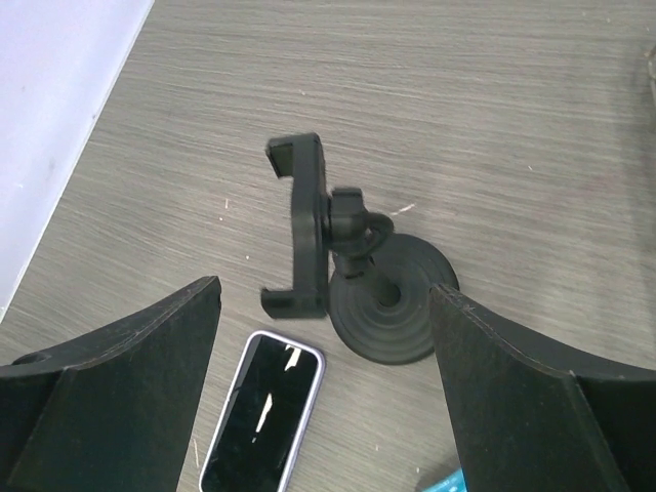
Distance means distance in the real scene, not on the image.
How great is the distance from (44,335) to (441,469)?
0.442 m

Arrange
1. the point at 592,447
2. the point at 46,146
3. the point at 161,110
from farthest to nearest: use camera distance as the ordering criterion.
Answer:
the point at 46,146, the point at 161,110, the point at 592,447

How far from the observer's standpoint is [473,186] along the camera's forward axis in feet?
1.150

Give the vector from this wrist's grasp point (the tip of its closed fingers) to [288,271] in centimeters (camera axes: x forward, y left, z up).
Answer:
(23.3, 3.6, -0.6)

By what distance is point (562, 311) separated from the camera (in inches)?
12.02

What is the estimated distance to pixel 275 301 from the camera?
150 millimetres

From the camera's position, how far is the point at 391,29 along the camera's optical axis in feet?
1.372

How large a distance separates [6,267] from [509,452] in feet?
2.049

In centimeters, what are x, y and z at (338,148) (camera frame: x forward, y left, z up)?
(40.1, -0.9, 9.7)

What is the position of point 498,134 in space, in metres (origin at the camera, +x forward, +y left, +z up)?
(0.355, -0.150, 0.098)

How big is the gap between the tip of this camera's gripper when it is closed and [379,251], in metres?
0.203

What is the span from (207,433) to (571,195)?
0.377m

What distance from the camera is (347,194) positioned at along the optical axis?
0.156 meters

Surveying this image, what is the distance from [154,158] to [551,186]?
0.420 m

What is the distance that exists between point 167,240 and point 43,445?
39.8 centimetres

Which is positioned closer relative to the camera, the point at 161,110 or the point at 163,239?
the point at 163,239

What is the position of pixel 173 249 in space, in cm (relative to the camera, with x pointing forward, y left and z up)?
(42.9, 16.7, -0.4)

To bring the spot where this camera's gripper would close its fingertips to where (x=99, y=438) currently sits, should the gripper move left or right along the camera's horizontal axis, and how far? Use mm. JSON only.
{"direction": "left", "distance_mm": 40}

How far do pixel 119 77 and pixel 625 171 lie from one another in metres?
0.581

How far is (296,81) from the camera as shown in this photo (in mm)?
438

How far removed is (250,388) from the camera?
35.2cm

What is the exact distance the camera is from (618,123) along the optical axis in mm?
327

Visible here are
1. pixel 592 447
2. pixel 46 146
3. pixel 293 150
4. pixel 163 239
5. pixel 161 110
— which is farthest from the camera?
pixel 46 146

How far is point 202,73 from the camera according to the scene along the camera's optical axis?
0.484m

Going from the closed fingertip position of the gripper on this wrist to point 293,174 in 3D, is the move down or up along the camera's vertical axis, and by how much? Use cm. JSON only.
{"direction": "up", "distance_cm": 4.6}

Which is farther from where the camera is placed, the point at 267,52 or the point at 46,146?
the point at 46,146
